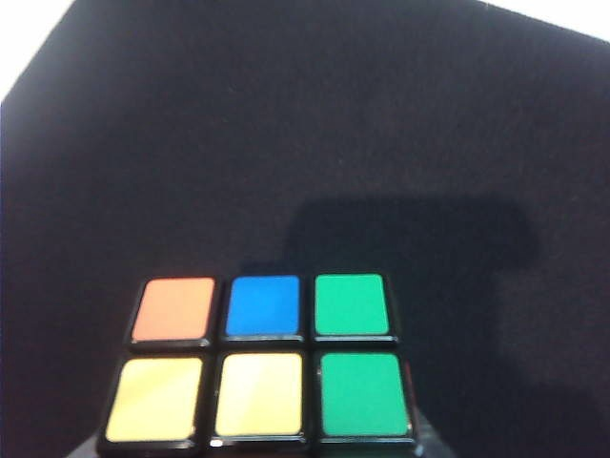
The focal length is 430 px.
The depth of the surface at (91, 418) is 162 mm.
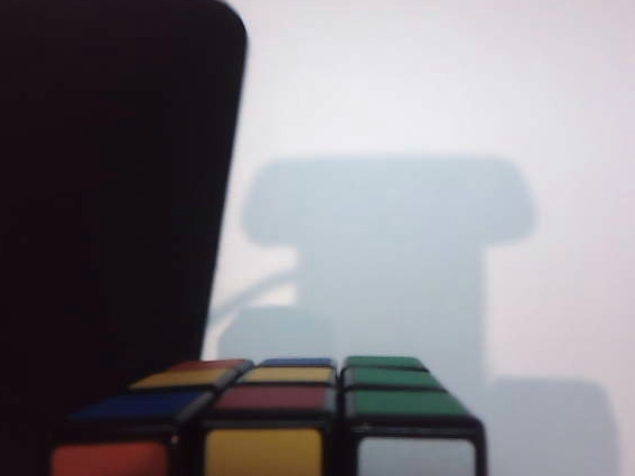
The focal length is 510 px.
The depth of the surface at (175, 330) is 152 mm.
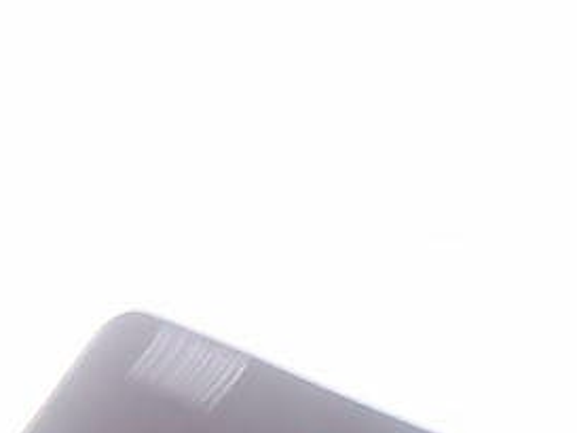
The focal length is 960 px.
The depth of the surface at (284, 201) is 369 mm.
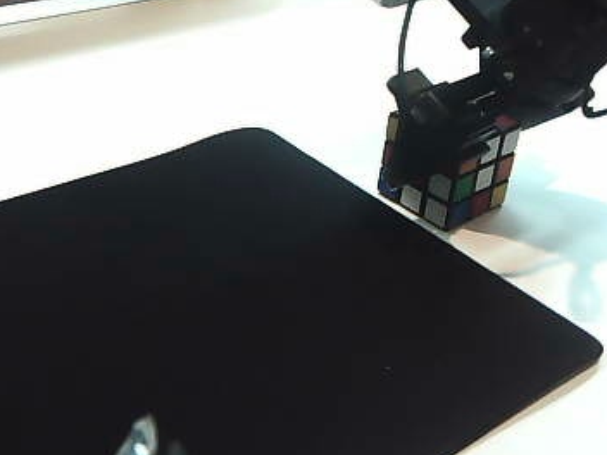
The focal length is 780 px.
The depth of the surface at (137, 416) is 337 mm.
